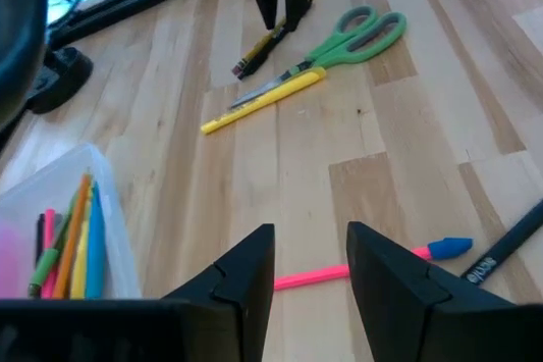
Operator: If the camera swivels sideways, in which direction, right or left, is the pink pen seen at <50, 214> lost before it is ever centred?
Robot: Right.
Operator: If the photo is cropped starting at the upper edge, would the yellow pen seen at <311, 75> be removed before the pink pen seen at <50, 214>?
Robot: Yes.
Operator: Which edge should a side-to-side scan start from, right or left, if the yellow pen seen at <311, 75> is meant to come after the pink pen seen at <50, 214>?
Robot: Left.
